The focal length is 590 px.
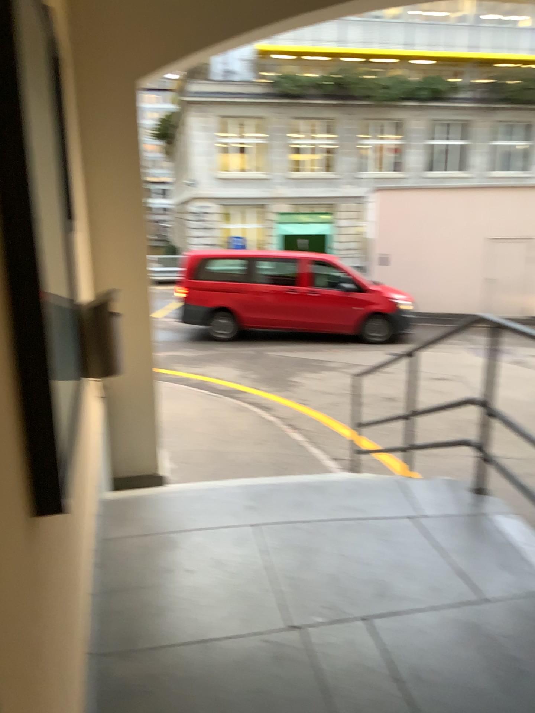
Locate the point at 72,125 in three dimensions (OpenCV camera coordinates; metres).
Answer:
(-1.13, -1.31, 3.45)

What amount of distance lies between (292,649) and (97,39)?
414 cm

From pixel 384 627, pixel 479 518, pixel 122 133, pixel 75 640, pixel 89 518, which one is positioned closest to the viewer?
pixel 75 640

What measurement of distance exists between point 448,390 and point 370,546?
1.38m

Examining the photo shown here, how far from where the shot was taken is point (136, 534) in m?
2.72

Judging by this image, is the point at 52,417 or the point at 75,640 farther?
the point at 75,640

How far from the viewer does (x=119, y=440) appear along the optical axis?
4840 millimetres

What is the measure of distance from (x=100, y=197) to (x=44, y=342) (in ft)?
12.0

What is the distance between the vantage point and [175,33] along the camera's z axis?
4305mm

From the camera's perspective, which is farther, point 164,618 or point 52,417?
point 164,618

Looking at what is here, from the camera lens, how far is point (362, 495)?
122 inches

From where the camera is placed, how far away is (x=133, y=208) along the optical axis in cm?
457

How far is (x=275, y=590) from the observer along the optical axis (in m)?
2.31

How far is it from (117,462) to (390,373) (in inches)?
92.8

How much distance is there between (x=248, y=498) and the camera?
10.1ft

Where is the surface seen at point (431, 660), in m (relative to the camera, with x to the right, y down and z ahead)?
(0.54, 1.02, 1.94)

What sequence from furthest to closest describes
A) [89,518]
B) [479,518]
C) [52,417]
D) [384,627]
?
[479,518] > [384,627] > [89,518] > [52,417]

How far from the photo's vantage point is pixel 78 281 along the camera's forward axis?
3039 millimetres

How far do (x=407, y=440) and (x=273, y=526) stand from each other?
1.64 meters

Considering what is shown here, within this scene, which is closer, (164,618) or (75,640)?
(75,640)

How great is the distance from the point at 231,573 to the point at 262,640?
411 mm

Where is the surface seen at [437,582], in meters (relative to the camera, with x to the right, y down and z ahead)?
(0.68, 0.92, 2.34)

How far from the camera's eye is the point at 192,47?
430 centimetres
